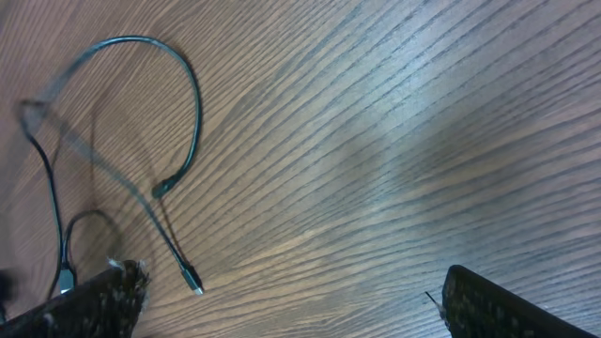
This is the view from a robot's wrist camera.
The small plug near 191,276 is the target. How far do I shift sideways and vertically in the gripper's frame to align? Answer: 4.2 inches to the left; 6.1 inches down
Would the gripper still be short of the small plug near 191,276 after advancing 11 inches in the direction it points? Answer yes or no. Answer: no
